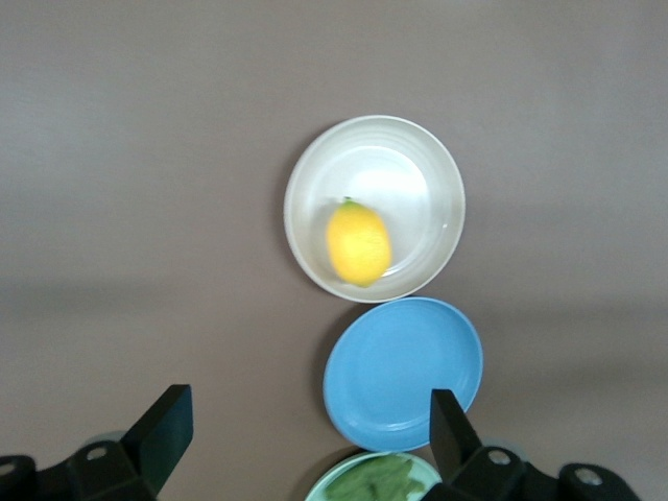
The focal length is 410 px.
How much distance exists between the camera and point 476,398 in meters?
0.53

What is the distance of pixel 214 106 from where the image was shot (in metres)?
0.39

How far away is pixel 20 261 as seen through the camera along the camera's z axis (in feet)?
1.25

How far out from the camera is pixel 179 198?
403 mm

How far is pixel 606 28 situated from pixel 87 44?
1.824ft

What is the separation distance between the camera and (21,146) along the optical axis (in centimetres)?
36.4

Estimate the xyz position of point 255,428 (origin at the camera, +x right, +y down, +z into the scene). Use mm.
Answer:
(-96, 202, 469)

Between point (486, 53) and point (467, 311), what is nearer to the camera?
point (486, 53)

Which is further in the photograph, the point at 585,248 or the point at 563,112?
the point at 585,248

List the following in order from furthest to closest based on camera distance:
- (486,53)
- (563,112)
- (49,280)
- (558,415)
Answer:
(558,415) > (563,112) > (486,53) > (49,280)

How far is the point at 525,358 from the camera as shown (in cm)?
53.5

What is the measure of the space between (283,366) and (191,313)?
0.391 ft

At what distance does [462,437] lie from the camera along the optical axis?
0.12 meters

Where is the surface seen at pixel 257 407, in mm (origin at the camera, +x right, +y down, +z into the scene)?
(-92, 176, 465)

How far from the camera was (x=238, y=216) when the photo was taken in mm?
420

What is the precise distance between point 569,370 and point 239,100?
0.54 m

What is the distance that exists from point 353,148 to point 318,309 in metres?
0.18

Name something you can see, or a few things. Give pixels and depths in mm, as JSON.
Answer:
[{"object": "beige plate", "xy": [433, 172], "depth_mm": 443}, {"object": "lettuce", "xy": [381, 483], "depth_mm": 499}, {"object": "lemon", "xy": [358, 242], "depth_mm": 390}]
